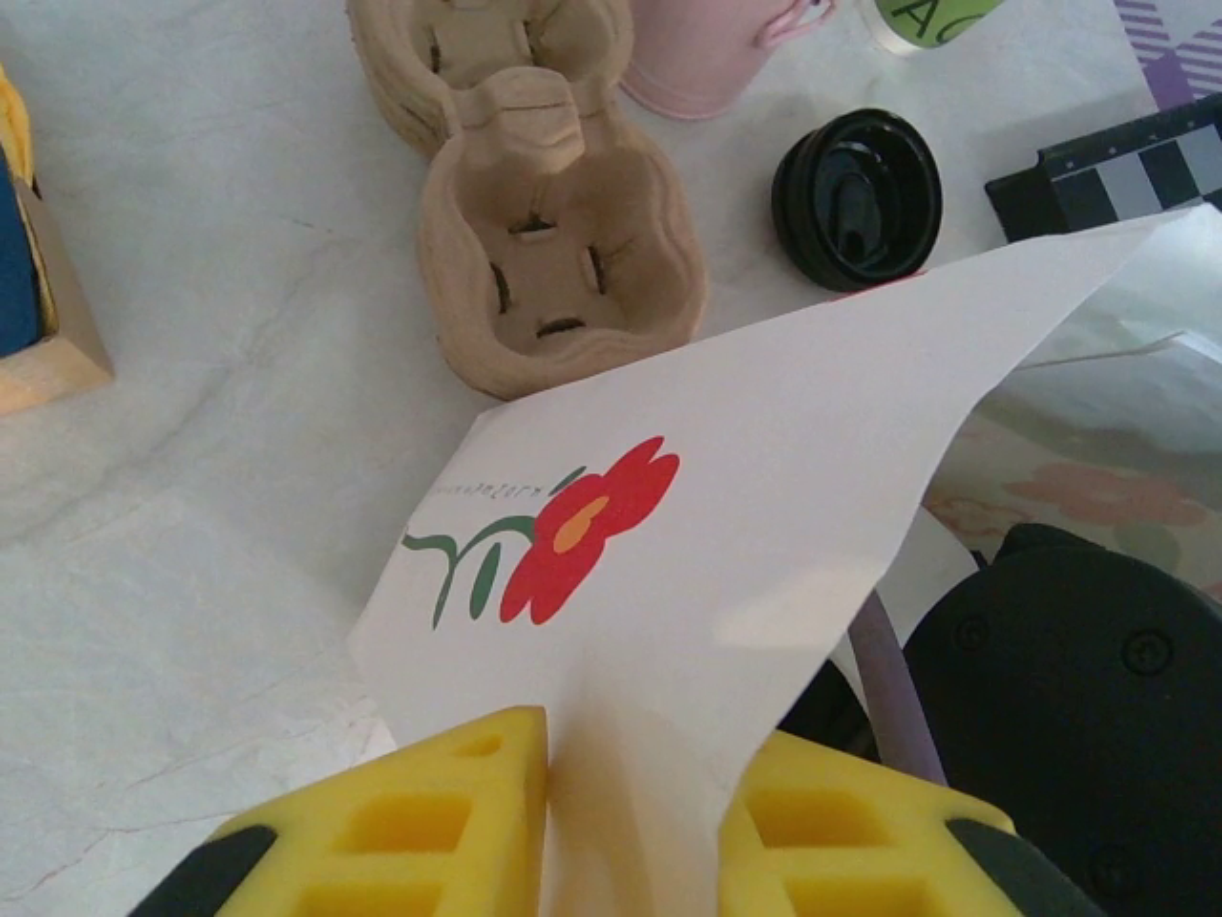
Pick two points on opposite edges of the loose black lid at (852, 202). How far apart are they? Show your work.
Real size ≈ 9.2 cm
Endpoints: (776, 228), (937, 175)
Size in pixels = √((937 - 776)² + (228 - 175)²) = 169 px
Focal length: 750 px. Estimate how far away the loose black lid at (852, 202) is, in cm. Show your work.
Distance = focal length · real size / size in pixels = 750 · 9.2 / 169 = 40.8 cm
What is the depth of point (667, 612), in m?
0.093
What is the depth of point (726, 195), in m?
0.410
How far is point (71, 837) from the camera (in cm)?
27.7
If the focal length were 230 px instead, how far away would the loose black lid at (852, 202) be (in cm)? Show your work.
Distance = focal length · real size / size in pixels = 230 · 9.2 / 169 = 12.5 cm
